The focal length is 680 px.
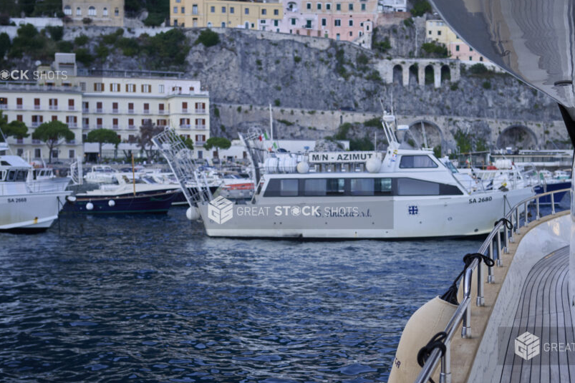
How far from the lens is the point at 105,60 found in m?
74.3

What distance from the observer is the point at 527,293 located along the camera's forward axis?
731 centimetres

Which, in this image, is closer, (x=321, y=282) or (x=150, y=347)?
(x=150, y=347)

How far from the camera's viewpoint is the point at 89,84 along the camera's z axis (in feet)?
221

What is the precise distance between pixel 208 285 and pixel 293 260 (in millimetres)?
3827

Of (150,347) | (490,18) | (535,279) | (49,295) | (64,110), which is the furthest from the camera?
(64,110)

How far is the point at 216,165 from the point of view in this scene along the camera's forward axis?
195 feet

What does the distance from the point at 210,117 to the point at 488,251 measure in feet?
217

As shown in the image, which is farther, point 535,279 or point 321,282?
point 321,282

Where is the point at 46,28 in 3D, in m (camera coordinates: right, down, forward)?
(-26.93, -18.25, 76.67)

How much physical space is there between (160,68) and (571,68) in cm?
7590

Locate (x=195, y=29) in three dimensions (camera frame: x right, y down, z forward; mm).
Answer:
(-10644, -18786, 79262)

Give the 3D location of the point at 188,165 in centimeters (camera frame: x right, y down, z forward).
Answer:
(-371, -96, 2547)

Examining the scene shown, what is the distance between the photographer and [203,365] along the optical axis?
8.82 m

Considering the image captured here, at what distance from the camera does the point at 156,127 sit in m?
63.6

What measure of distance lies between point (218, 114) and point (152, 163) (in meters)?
15.0

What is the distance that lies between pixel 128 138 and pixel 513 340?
62741 millimetres

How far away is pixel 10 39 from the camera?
7519 cm

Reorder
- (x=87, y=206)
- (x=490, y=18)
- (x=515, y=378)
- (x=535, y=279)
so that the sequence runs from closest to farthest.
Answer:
1. (x=490, y=18)
2. (x=515, y=378)
3. (x=535, y=279)
4. (x=87, y=206)

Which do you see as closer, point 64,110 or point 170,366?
point 170,366

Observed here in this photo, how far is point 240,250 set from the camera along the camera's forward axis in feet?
65.5

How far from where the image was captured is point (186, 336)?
1027 cm

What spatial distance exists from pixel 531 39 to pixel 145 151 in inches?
2475
